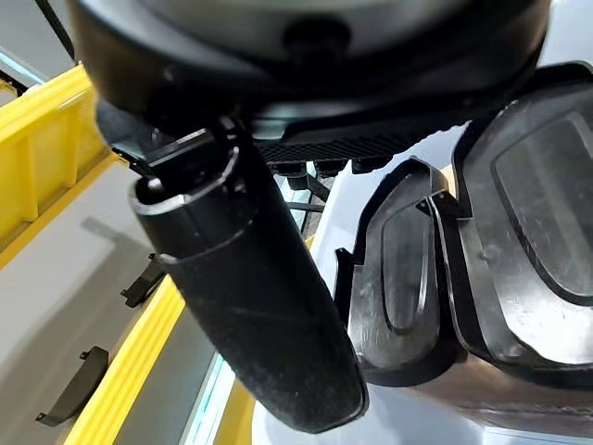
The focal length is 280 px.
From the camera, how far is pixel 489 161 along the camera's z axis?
0.857 ft

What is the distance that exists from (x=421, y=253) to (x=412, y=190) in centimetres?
10.8

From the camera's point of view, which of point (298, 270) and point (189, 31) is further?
point (298, 270)

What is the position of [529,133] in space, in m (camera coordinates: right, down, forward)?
(0.204, -0.086, 0.240)

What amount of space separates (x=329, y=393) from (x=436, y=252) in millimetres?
212

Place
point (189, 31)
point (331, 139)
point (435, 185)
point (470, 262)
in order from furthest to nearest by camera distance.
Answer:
point (435, 185), point (470, 262), point (331, 139), point (189, 31)

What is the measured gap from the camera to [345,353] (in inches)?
3.15

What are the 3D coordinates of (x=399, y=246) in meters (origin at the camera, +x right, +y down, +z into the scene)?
(0.116, 0.016, 0.307)

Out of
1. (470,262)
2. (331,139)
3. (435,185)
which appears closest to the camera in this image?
(331,139)

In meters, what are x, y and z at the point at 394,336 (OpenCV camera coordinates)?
(0.089, 0.094, 0.249)

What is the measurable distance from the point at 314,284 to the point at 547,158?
255 mm

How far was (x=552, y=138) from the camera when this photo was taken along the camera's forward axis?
0.222m

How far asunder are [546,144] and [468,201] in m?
0.070

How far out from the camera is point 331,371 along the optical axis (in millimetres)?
76

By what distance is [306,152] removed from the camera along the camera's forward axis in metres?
0.076

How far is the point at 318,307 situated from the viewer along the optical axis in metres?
0.070

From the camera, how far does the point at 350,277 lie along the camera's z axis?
346mm

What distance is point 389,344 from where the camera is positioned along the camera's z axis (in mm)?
249

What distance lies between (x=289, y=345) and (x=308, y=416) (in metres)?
0.029

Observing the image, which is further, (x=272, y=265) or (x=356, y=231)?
(x=356, y=231)

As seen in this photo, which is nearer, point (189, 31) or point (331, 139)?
point (189, 31)

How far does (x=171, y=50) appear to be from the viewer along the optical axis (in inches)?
1.71
